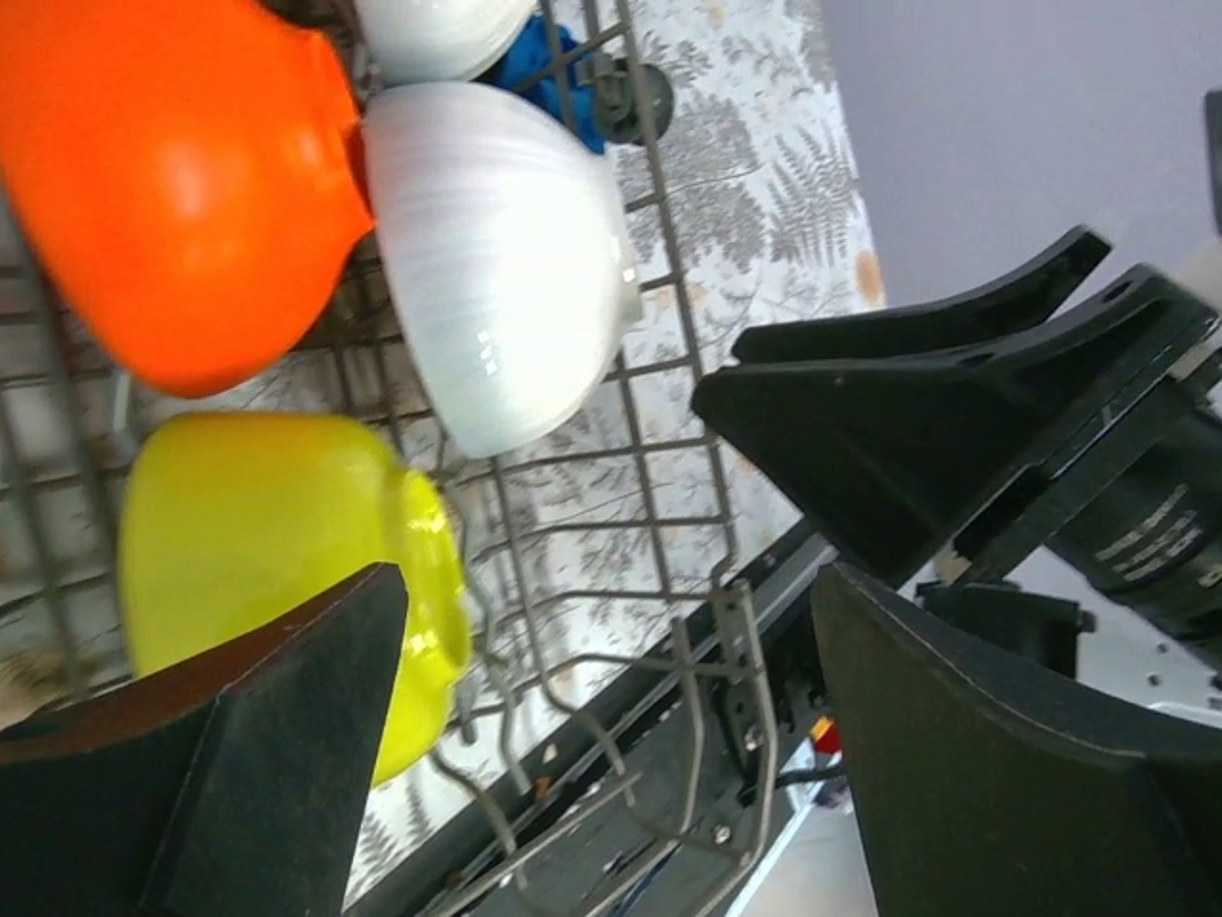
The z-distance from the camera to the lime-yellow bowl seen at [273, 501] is 7.1 inches.
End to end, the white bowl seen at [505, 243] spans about 4.0 inches.
